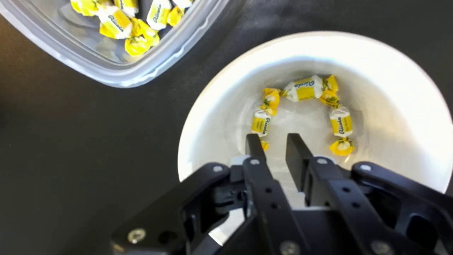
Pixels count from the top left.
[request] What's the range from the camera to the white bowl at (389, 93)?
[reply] About 17 cm from the camera.
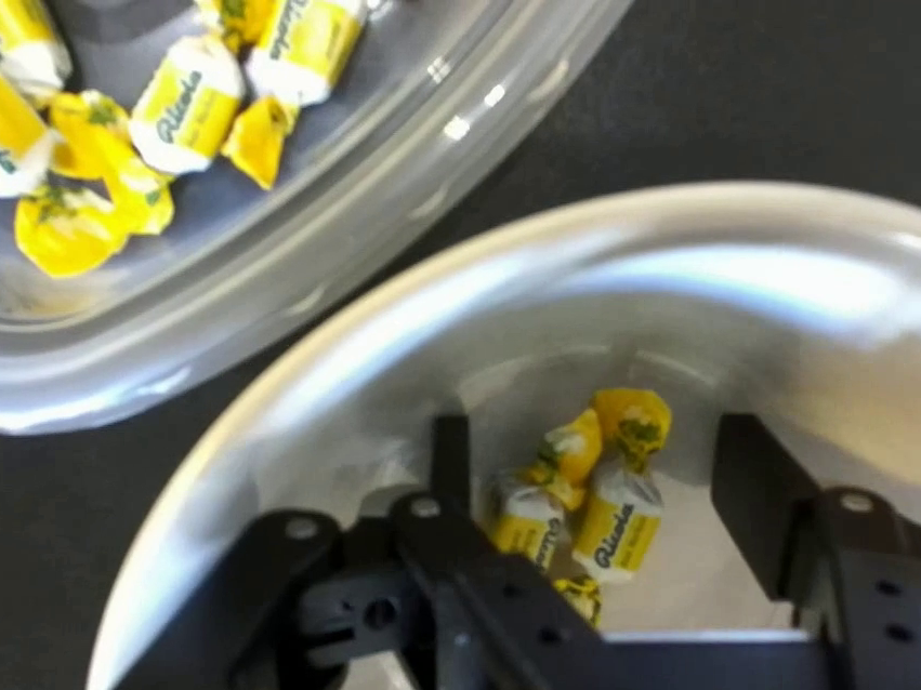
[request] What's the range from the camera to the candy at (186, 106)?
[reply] About 14 cm from the camera.
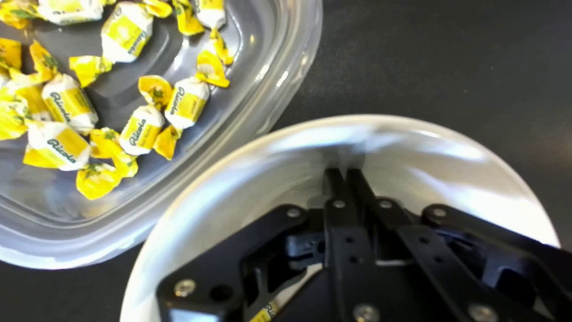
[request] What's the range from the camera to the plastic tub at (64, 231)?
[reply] About 15 cm from the camera.
